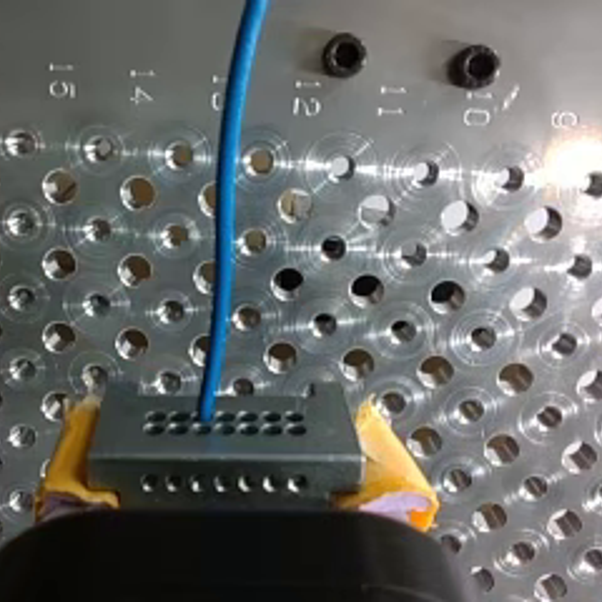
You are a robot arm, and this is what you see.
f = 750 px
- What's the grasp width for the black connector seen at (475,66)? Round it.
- 1 cm.
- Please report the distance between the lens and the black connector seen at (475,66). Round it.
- 18 cm.
